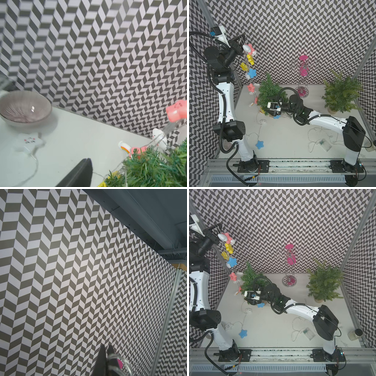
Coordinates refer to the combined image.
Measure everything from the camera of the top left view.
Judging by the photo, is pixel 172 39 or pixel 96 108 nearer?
pixel 172 39

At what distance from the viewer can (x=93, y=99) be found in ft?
1.930

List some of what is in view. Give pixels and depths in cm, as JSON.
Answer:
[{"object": "grey bowl", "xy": [23, 107], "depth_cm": 47.5}]

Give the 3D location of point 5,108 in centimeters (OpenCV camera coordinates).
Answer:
(-24.5, 4.1, 43.5)

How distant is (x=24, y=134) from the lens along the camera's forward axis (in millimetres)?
417

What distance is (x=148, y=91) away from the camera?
54.4cm

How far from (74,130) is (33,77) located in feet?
0.828

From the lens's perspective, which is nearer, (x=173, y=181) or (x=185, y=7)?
(x=173, y=181)

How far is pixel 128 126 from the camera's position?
2.222ft

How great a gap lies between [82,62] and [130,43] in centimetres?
19.4

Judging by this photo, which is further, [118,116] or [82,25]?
[118,116]

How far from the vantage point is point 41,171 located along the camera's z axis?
0.362 metres

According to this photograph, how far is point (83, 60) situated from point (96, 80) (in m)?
0.089

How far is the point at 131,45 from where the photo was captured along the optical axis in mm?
442

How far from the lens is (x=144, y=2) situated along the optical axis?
14.56 inches

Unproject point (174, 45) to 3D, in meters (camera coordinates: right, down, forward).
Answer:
(0.320, -0.181, 0.422)

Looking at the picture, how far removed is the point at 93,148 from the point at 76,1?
0.466 metres

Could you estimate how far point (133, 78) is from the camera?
51.4 cm
